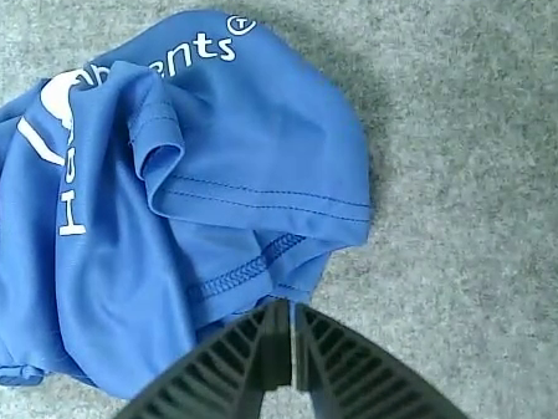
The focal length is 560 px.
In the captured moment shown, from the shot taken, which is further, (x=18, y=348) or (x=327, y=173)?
(x=18, y=348)

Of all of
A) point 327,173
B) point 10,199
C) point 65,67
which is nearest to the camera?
point 327,173

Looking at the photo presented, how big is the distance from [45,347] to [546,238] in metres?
0.23

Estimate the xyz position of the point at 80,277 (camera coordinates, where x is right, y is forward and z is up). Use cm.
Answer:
(-8.1, 23.6, -2.8)

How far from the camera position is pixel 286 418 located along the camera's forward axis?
27.3 centimetres

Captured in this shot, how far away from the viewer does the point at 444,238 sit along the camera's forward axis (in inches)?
10.20

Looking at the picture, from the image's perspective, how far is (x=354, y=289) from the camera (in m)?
0.27

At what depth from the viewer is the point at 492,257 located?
25.6 cm

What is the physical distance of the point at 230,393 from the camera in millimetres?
98

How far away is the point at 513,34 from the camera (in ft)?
0.83

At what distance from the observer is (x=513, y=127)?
0.25 metres

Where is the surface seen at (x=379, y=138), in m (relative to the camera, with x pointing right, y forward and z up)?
(0.048, 0.263, 0.034)

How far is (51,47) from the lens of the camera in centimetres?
28.9

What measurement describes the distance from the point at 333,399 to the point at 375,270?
172 millimetres

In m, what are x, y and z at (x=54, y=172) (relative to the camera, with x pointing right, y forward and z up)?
(-0.097, 0.252, 0.016)

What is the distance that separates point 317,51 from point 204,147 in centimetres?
8.2

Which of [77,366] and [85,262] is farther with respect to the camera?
[77,366]

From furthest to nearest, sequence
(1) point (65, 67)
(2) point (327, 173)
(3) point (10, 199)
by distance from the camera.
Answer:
1. (1) point (65, 67)
2. (3) point (10, 199)
3. (2) point (327, 173)

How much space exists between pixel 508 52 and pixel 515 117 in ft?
0.10

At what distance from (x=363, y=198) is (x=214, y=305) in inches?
3.07

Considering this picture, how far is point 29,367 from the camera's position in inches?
10.22

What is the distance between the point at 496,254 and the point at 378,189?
0.06 m

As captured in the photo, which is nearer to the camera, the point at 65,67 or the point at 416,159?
the point at 416,159
